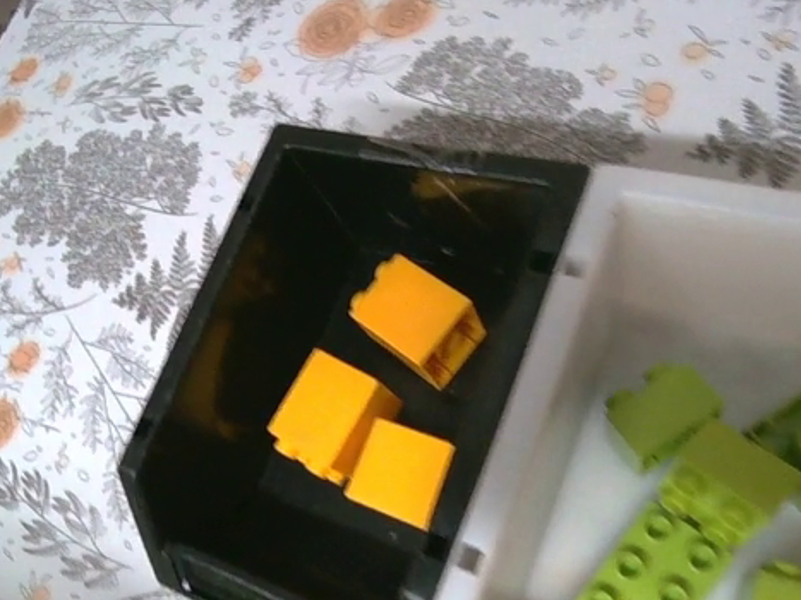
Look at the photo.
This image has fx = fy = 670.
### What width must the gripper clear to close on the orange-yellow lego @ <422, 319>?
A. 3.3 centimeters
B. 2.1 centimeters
A

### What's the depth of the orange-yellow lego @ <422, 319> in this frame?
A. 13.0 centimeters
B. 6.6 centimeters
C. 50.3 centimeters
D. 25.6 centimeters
D

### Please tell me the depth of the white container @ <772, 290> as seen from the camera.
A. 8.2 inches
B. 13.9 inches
A

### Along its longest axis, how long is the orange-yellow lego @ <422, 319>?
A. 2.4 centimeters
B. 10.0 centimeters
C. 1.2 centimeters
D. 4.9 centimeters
D

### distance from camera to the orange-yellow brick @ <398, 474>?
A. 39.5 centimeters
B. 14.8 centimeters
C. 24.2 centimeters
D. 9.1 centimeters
C

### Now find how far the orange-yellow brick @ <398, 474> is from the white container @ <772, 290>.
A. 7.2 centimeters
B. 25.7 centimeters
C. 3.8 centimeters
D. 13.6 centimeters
D

